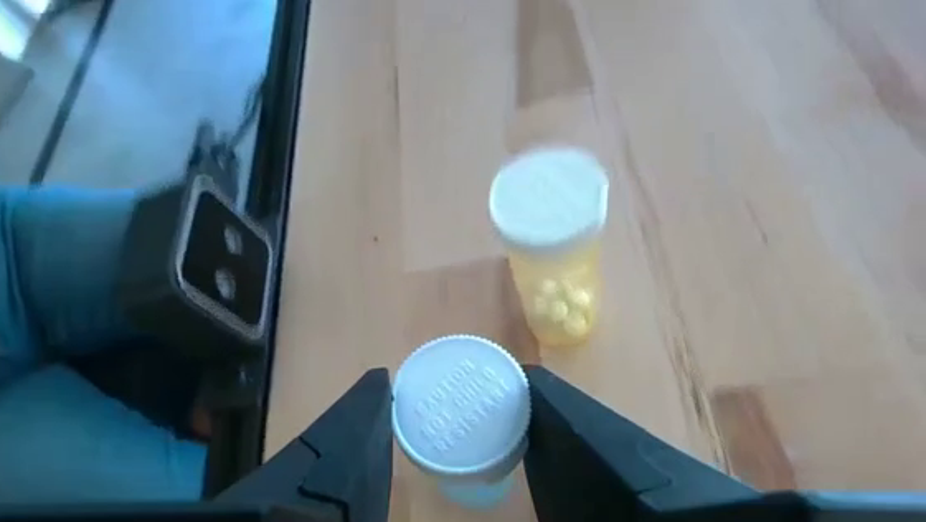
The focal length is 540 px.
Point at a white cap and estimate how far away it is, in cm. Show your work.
Position in the image: (461, 387)
Endpoints: (461, 336), (461, 476)
Size in the image = 476 - 336 = 140 px
Physical size ~ 2.5 cm
Distance = focal length * physical size / size in the image = 540 * 2.5 / 140 = 9.6 cm
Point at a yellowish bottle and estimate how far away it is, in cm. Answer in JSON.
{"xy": [550, 184], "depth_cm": 12.1}
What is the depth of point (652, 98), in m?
0.200
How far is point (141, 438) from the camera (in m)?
0.480
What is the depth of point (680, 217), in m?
0.174
